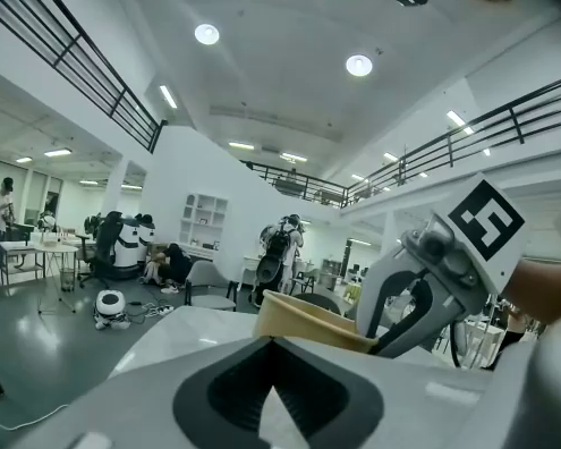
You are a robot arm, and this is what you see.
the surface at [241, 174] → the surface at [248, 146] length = 4.68m.
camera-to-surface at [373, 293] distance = 0.15m.
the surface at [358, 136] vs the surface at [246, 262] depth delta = 2.04m.
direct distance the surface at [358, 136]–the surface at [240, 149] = 5.16m.
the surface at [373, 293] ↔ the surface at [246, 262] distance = 3.30m.
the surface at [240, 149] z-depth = 7.90m.
